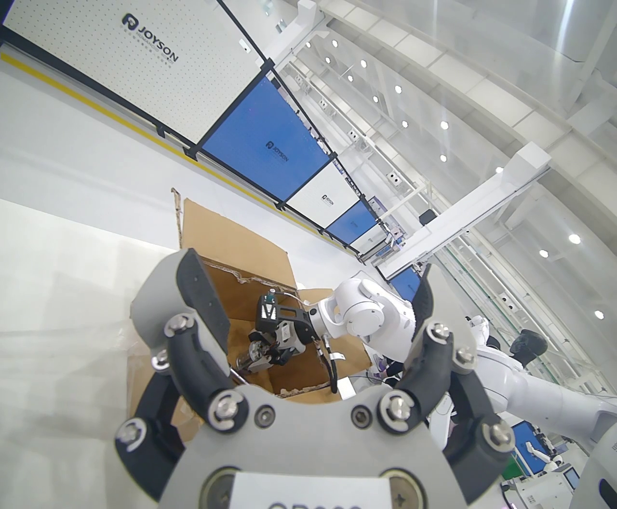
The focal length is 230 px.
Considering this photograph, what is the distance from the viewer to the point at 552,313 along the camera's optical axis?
21.809 feet

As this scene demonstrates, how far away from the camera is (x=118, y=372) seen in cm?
32.6

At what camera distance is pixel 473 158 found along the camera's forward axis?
7.056 meters

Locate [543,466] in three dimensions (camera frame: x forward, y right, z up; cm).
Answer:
(502.9, 597.8, -554.3)

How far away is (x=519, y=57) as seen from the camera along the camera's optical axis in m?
4.977

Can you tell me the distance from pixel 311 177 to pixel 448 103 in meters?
6.739

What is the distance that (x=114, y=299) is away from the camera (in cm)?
38.2

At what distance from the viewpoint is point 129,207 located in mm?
1244

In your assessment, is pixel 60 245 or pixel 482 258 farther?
pixel 482 258

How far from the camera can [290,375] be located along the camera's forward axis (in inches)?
20.35

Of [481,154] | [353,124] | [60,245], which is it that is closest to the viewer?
[60,245]

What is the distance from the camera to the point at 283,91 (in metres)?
2.206

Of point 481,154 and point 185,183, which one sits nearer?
point 185,183

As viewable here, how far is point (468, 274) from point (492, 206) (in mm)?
3046

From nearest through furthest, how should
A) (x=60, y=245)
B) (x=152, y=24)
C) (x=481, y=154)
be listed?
1. (x=60, y=245)
2. (x=152, y=24)
3. (x=481, y=154)

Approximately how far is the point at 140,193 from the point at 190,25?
123.9 centimetres

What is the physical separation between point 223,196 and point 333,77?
364.71 inches

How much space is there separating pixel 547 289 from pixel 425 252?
14.466 feet

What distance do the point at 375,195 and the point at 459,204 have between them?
274.7 cm

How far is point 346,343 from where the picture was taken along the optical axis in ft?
1.809

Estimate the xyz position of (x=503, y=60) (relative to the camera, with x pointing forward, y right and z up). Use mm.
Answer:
(5324, 4856, 5012)

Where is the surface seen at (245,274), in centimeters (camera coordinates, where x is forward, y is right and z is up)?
(46.3, -13.8, -3.9)
